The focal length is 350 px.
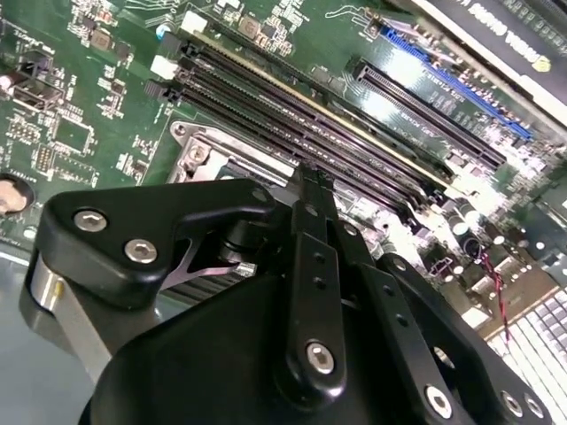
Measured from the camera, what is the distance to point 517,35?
0.088m

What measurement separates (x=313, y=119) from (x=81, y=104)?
10.9 centimetres

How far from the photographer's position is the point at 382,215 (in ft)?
0.662

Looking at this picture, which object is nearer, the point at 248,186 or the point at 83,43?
the point at 248,186

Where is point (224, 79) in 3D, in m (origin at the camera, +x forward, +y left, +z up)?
(0.156, 0.026, 0.058)

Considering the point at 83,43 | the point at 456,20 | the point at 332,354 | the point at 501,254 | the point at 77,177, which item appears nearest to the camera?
the point at 332,354

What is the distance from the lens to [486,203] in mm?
198

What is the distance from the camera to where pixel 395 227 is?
0.678 ft

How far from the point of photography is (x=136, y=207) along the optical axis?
8.3 cm

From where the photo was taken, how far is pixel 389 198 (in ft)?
0.632

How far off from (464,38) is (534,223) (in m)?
0.159

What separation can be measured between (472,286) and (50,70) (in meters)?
0.254

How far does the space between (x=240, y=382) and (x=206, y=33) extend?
0.410 feet

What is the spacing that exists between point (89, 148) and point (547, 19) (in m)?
0.216

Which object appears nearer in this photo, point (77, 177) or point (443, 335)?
point (443, 335)

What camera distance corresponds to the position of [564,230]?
0.180 m

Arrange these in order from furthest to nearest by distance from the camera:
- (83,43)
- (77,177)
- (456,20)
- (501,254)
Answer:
1. (501,254)
2. (77,177)
3. (83,43)
4. (456,20)

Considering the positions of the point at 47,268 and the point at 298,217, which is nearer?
the point at 47,268

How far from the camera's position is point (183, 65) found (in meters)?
0.146

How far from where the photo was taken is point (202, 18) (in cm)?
14.5

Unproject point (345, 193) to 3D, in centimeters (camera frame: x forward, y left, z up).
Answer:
(19.3, -3.4, 0.9)

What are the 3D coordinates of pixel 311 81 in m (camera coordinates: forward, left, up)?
(0.158, -0.013, 0.059)

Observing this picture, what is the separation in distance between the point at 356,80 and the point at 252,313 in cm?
11.7
